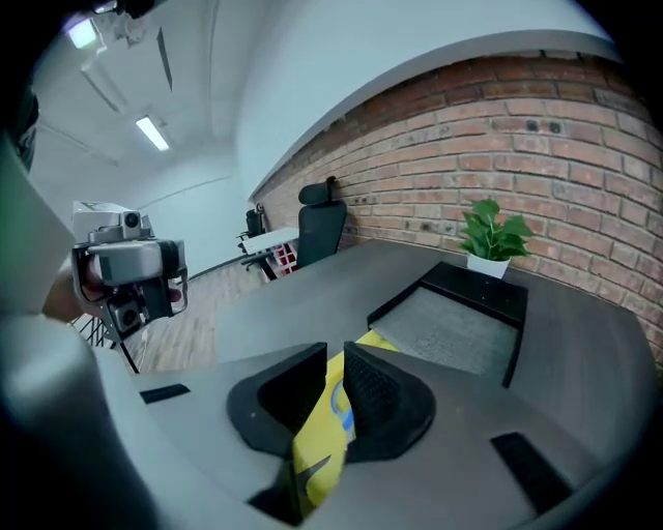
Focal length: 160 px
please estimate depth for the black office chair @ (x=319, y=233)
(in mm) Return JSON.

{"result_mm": 921}

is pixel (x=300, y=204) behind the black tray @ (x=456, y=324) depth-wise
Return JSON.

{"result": true}

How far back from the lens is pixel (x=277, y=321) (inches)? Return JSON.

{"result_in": 13.9}

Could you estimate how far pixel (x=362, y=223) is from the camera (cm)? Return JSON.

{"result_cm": 83.6}

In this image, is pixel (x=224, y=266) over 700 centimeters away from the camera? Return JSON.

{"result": false}

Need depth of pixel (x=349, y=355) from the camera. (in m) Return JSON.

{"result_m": 0.094}

